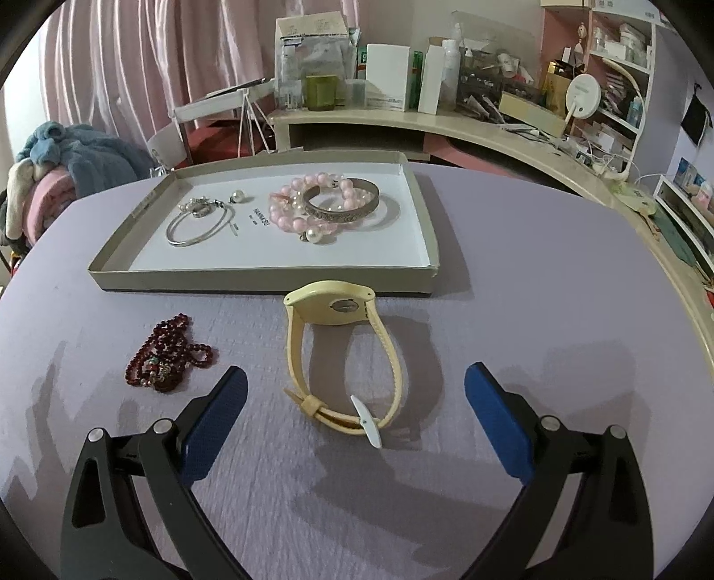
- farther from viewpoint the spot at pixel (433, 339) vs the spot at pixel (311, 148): spot at pixel (311, 148)
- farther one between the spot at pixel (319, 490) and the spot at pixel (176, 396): spot at pixel (176, 396)
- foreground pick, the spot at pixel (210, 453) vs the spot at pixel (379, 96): spot at pixel (210, 453)
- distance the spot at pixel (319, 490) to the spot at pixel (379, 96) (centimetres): 75
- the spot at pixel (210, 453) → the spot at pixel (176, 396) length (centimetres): 8
